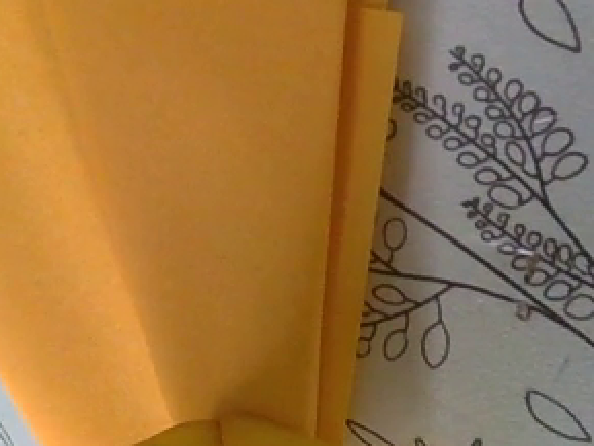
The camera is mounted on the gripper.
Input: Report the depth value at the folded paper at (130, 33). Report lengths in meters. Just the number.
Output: 0.081
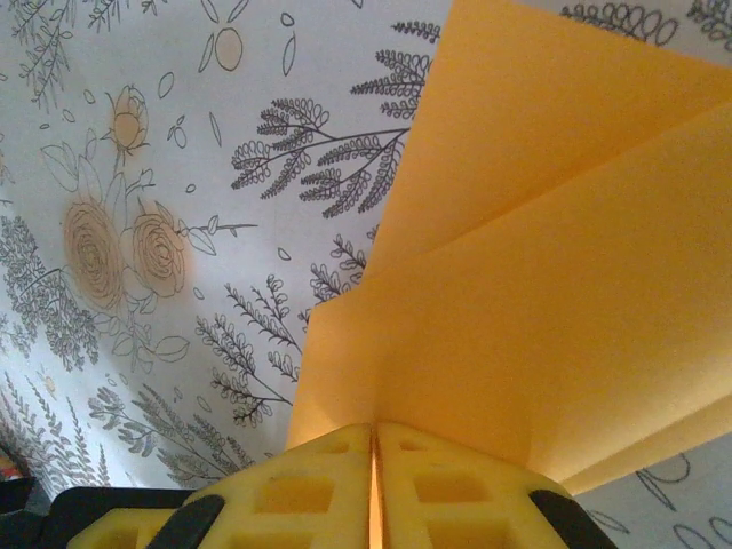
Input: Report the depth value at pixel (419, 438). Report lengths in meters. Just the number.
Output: 0.081
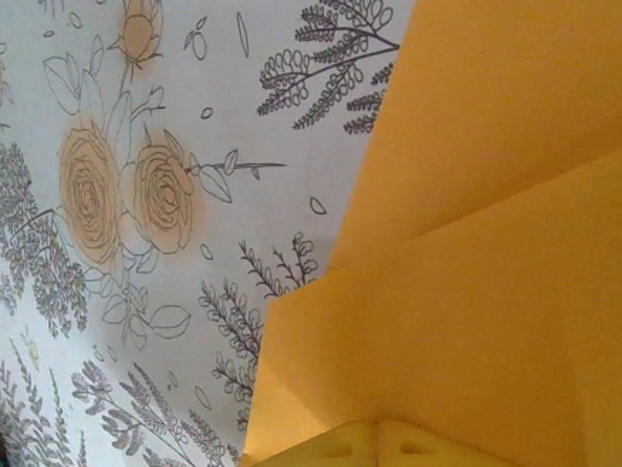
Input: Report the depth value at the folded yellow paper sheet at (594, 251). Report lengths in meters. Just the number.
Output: 0.058
